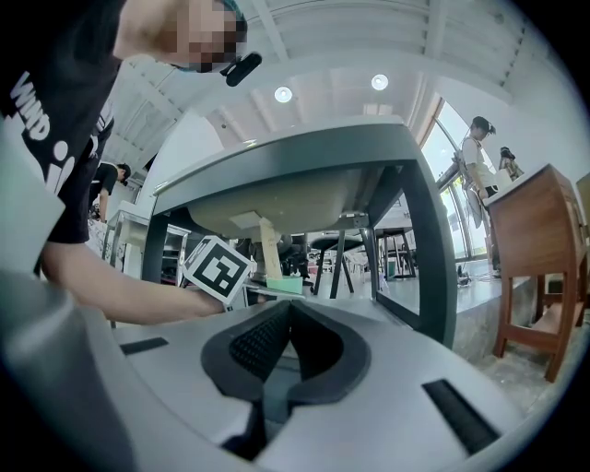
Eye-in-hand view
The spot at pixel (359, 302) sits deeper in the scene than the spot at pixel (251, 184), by 0.176 meters.
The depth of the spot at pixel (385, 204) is 0.295 meters.
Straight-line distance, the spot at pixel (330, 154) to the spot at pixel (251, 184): 0.132 meters.
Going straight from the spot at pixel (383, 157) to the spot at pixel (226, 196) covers 0.301 meters.
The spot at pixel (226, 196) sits 0.286 meters from the camera.
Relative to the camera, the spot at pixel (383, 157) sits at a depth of 0.156 meters.
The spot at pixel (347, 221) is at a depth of 0.513 meters.
